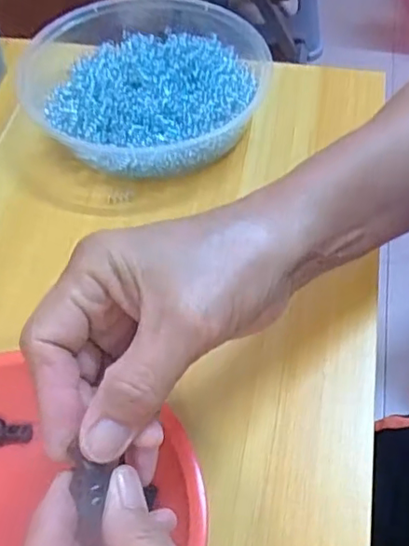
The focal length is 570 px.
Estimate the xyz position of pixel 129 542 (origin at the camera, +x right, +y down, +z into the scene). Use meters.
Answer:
(-0.027, 0.096, 0.195)

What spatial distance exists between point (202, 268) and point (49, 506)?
0.102 metres

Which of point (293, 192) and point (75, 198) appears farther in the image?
point (75, 198)

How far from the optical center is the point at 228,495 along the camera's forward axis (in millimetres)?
295

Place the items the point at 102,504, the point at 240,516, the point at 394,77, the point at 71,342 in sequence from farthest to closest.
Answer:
1. the point at 394,77
2. the point at 240,516
3. the point at 71,342
4. the point at 102,504

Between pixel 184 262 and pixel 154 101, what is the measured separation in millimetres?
266

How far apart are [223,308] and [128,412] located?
5.2cm

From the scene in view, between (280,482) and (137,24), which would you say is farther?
(137,24)

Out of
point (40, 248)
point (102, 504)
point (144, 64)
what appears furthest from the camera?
point (144, 64)

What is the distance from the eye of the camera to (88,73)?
0.477 m

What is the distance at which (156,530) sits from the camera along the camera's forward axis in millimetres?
201

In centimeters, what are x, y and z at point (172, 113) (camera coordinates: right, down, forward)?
(-2.2, -11.7, 45.1)

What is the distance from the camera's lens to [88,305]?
8.93 inches

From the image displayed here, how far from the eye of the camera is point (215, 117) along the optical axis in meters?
0.434

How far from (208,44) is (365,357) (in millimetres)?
296

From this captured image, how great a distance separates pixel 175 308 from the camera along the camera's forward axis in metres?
0.213

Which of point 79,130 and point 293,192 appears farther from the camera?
point 79,130

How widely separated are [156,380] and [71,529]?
0.059 meters

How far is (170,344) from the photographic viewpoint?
21.0 cm

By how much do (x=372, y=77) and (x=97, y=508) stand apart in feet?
1.466

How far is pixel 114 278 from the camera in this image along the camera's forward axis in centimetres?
22.6

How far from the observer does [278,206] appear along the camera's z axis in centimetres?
24.5

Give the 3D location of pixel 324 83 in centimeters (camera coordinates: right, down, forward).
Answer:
(10.7, -16.5, 51.7)
